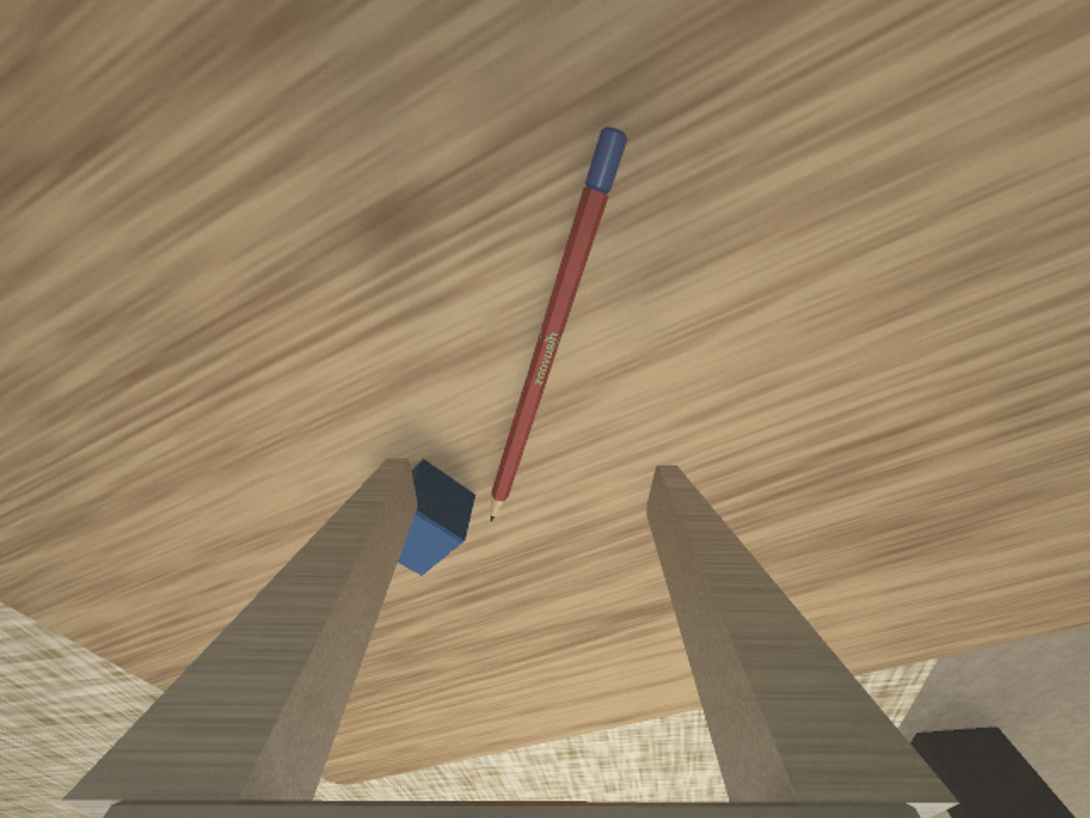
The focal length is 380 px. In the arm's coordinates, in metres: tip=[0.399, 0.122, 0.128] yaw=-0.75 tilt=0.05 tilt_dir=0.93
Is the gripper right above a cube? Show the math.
Cube: at (435, 518)
Where the gripper would land: (536, 406)
Error right in the image ≈ -0.035 m
Error up in the image ≈ -0.036 m
Image right, in the arm's axes = (cos(yaw), sin(yaw)) = (cos(-0.75), sin(-0.75)) = (0.732, -0.682)
Image up, in the arm's axes = (-sin(yaw), cos(yaw)) = (0.682, 0.732)
Move = error right · image right + error up · image up = -0.035 · (0.732, -0.682) + (-0.036) · (0.682, 0.732) = (-0.050, -0.002) m
New position = tip + move = (0.399, 0.122) + (-0.050, -0.002) = (0.349, 0.120) m
Length of the move = √((-0.050)² + (-0.002)²) = 0.050 m
Lined up (within 0.02 m)? 0.050 ≥ 0.02, so no
